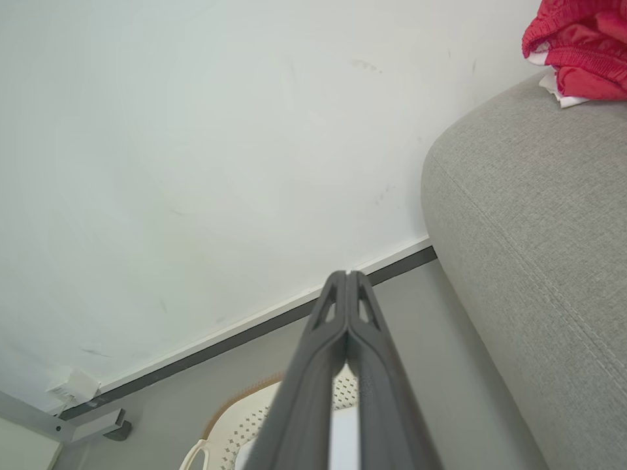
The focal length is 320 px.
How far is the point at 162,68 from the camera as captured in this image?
52.2 cm

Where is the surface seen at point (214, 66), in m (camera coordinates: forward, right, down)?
(0.519, -0.149, -0.256)

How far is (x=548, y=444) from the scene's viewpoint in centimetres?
20.5

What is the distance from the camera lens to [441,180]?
14.85 inches

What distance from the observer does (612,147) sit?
215mm

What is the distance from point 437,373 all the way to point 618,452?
0.406 metres

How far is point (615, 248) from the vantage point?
0.172 m

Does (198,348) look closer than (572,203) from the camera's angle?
No

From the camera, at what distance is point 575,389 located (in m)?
0.166

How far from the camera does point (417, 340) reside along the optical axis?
58.7 centimetres

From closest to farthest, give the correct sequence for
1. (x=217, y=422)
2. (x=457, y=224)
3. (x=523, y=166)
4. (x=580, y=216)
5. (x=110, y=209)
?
1. (x=580, y=216)
2. (x=523, y=166)
3. (x=457, y=224)
4. (x=217, y=422)
5. (x=110, y=209)

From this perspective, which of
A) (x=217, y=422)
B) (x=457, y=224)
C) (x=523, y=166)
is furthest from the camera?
(x=217, y=422)

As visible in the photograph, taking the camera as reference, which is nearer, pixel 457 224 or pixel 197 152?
pixel 457 224

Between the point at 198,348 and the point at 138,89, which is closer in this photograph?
the point at 138,89

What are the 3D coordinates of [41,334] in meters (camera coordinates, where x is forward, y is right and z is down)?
(0.828, -0.678, 0.249)

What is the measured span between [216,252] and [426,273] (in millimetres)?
467

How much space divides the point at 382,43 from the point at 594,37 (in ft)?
1.021

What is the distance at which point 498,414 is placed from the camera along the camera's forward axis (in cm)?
41.8

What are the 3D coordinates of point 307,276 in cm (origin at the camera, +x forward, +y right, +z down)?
(74.3, -1.5, 9.7)

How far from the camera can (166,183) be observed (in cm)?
62.0

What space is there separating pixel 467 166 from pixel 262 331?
66.9 cm

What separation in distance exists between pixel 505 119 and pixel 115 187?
63.9 centimetres

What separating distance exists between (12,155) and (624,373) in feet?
2.761
